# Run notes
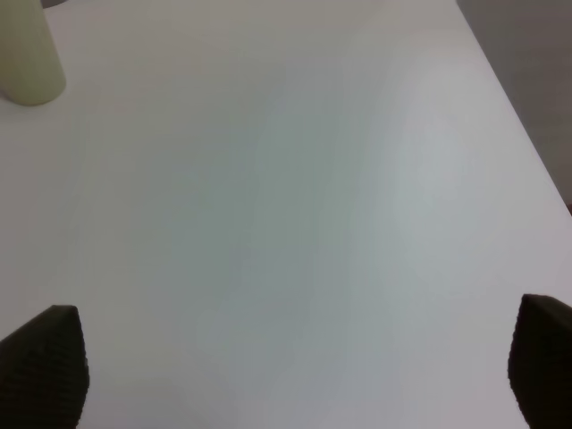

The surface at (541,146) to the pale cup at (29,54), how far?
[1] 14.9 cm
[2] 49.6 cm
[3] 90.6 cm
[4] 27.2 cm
3
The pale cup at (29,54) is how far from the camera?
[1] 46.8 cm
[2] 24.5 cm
1
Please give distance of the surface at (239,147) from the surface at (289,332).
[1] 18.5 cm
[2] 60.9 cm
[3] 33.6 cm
1
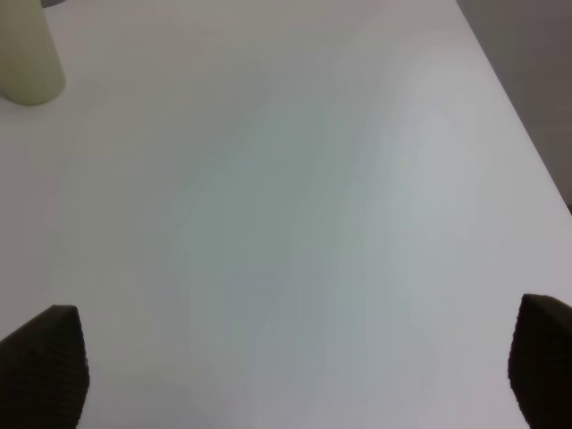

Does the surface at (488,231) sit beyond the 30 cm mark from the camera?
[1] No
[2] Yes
2
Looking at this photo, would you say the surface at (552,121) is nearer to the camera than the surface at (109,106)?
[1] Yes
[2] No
2
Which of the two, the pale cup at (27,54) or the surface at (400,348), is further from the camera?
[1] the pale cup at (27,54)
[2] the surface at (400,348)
1
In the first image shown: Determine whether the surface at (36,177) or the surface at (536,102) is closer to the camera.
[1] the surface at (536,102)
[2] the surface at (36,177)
2
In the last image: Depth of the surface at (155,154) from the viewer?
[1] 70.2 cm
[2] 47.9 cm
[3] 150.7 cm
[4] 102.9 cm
2
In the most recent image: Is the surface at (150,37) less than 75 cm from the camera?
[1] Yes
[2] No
1
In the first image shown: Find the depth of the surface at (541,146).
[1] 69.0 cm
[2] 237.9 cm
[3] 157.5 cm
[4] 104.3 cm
4
